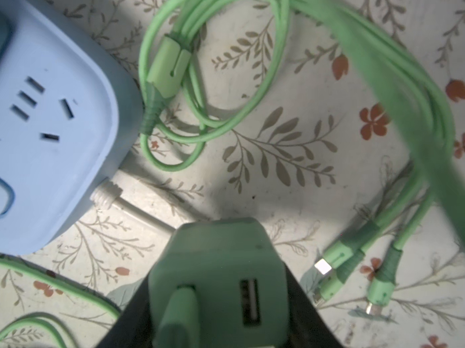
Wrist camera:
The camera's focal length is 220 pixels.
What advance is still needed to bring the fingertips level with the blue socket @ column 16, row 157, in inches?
0.9 inches.

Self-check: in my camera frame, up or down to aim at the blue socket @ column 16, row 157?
Up.

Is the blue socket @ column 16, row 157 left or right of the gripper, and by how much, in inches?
Left: 3.4 inches.

